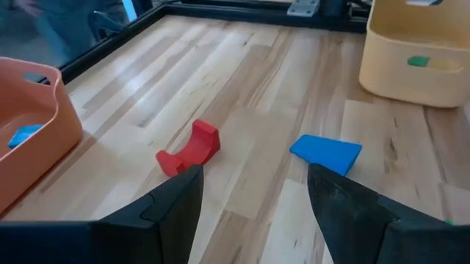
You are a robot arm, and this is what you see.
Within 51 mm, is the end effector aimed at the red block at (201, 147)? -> nope
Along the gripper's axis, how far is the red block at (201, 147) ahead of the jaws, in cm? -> Still 13.3 cm.
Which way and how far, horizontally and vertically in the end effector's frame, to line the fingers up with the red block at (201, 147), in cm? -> You'd move 4.7 cm left and 4.3 cm down.
